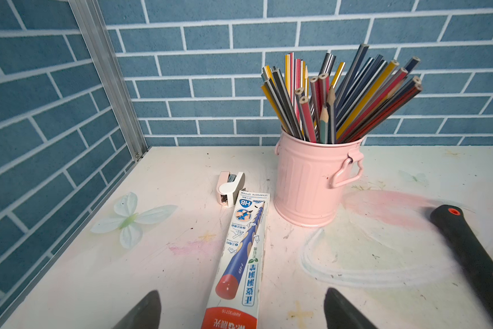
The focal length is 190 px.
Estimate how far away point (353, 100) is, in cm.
17.9
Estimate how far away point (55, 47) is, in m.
0.306
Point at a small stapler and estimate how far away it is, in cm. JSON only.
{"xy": [230, 184], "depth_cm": 28.8}
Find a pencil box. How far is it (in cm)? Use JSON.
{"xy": [230, 320], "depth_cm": 15.8}
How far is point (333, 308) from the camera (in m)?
0.082
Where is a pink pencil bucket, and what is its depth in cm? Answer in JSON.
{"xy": [315, 166], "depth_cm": 20.2}
